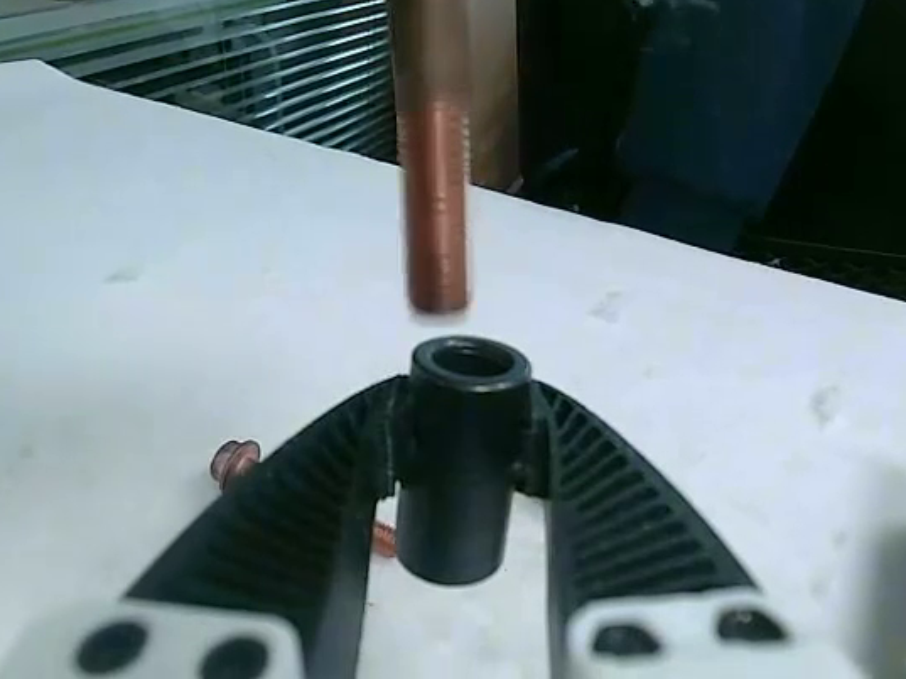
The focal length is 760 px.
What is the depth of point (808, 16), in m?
0.409
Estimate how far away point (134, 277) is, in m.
0.374
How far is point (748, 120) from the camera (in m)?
0.443
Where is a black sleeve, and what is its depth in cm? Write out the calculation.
Pixel: (464, 453)
Endpoints: (448, 585), (475, 338)
Size in pixels = sqrt((475 - 448)**2 + (585 - 338)**2) = 248 px
Actual size ~ 4.3 cm
Distance from the camera = focal length * actual size / size in pixels = 760 * 4.3 / 248 = 13.2 cm
